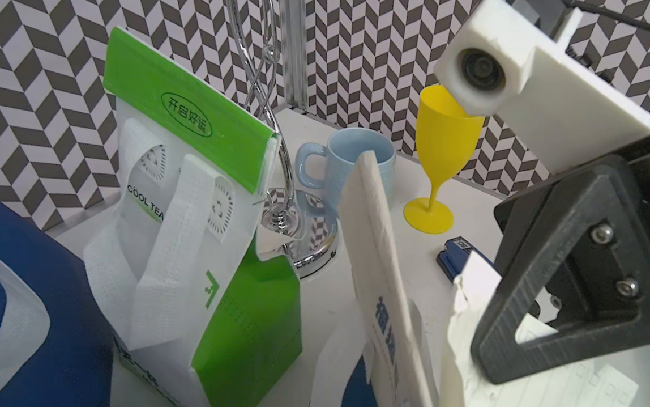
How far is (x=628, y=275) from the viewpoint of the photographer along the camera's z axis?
0.391 ft

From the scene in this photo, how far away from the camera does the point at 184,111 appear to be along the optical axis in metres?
0.22

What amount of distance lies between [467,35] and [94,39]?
47.7 cm

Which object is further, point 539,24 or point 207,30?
point 207,30

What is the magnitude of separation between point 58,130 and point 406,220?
0.43 metres

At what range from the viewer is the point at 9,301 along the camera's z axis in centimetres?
27.3

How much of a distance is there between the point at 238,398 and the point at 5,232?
19.0cm

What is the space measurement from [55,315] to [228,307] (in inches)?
5.48

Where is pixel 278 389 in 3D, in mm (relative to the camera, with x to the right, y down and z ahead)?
(-40, 166, 362)

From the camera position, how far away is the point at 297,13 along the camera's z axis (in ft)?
2.32

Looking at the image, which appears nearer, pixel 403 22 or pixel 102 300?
pixel 102 300

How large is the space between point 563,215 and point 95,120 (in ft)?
1.78

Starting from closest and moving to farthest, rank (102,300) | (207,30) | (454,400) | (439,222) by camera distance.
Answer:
(454,400) → (102,300) → (439,222) → (207,30)

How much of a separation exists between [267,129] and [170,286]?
10.2 cm

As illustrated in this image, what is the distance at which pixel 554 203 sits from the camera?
5.09 inches

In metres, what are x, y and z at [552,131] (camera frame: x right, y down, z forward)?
(0.098, -0.029, 0.150)

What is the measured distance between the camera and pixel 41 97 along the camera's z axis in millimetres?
475

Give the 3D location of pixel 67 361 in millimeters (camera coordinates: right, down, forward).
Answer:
(-178, 108, 304)

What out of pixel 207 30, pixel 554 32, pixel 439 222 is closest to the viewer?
pixel 554 32

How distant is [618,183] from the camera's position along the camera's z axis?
4.75 inches

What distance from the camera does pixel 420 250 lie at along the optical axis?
49.7 centimetres

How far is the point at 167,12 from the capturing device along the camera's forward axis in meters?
0.55

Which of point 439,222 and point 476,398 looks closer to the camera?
point 476,398
